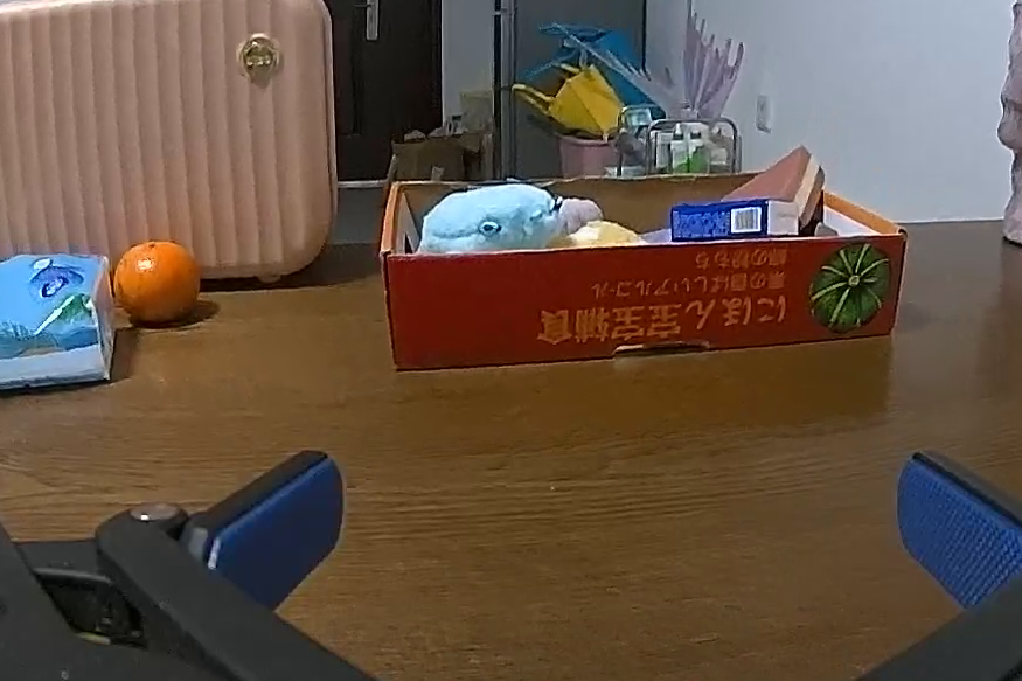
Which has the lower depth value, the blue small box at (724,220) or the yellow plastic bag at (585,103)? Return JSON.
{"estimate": "blue small box"}
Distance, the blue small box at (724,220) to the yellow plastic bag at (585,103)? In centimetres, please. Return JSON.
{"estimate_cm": 230.7}
